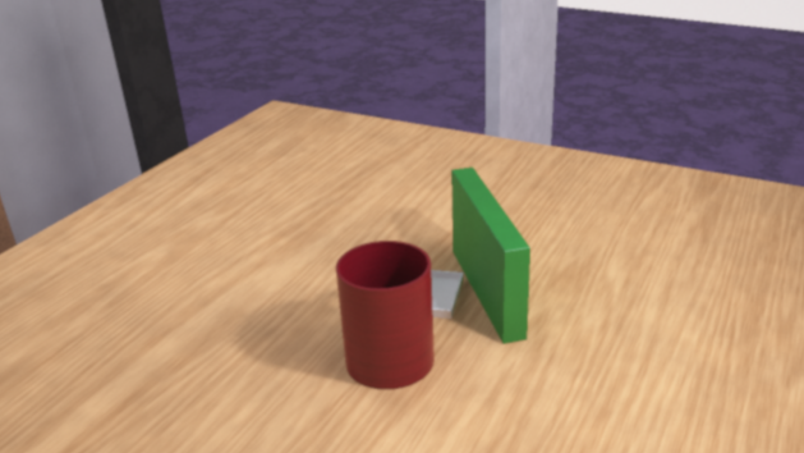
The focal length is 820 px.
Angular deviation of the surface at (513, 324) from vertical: 0 degrees
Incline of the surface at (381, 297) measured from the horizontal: 89 degrees
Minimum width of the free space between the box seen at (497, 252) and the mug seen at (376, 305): 7.2 centimetres
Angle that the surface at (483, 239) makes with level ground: 90 degrees
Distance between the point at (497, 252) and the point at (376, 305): 14.2 centimetres
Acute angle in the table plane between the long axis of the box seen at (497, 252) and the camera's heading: 11 degrees
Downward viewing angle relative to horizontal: 29 degrees
